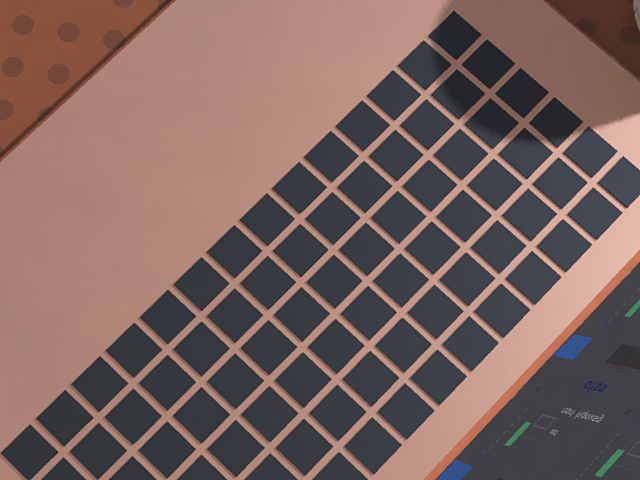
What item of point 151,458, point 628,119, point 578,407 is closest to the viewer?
point 578,407

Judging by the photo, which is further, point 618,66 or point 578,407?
point 618,66

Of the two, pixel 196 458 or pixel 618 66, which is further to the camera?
pixel 618 66

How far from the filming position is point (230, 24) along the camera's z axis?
695 millimetres

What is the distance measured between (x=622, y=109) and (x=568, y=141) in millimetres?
27

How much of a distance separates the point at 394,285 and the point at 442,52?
0.105 m

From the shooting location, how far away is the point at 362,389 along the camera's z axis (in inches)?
25.49

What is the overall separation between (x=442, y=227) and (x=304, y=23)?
0.107 m

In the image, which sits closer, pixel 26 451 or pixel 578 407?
pixel 578 407

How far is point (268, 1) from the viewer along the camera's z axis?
69.8cm

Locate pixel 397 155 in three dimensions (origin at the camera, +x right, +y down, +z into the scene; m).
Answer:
(0.032, -0.035, 0.677)

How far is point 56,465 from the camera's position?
25.09 inches

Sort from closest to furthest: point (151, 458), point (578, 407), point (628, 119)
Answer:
point (578, 407) → point (151, 458) → point (628, 119)

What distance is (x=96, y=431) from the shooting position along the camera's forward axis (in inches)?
25.25

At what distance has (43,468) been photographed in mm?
638

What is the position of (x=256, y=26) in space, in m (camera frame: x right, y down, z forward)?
(-0.027, -0.091, 0.695)

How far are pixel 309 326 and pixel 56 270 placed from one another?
10.5 cm

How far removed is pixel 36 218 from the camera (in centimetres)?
66.8

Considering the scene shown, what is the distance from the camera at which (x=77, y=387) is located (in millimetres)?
647

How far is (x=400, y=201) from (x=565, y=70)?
92mm

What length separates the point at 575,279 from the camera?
0.663 metres

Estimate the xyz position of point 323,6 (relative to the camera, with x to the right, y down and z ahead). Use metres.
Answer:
(0.001, -0.100, 0.698)

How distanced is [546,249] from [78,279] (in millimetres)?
190
